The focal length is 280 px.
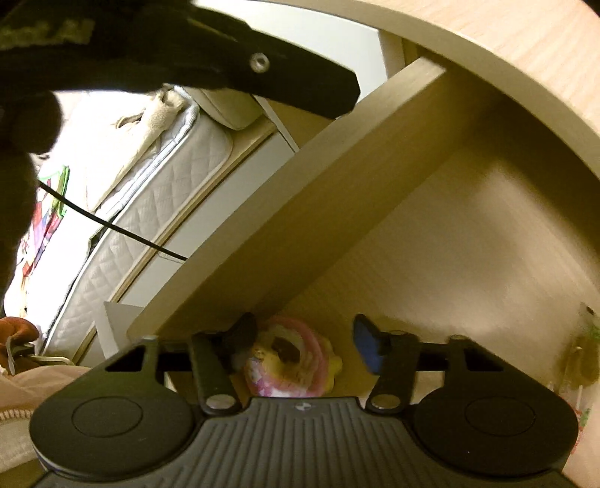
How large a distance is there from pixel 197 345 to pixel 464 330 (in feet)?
0.49

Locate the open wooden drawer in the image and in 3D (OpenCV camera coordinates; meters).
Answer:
(450, 244), at (0.098, -0.005, 0.159)

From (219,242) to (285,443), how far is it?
8.3 centimetres

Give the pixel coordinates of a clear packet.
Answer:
(585, 349)

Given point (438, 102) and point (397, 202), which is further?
point (397, 202)

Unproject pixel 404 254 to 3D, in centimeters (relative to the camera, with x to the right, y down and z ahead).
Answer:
(6.9, 0.1, 16.8)

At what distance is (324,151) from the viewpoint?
0.10 meters

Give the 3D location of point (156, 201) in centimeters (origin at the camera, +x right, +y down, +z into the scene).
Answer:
(-35.8, -13.1, 63.7)

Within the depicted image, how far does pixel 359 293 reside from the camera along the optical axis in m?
0.17

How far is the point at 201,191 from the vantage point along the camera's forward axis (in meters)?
0.70

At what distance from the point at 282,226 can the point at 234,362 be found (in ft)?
0.18

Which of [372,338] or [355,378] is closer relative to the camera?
[372,338]

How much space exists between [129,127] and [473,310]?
2.844ft

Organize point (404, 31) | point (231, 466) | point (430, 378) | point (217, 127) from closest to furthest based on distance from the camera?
point (231, 466), point (404, 31), point (430, 378), point (217, 127)

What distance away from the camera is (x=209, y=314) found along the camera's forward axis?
13.1 centimetres

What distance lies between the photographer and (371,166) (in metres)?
0.12

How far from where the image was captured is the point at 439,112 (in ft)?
0.37

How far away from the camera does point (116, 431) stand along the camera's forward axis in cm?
3.9

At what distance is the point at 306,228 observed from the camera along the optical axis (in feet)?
0.41
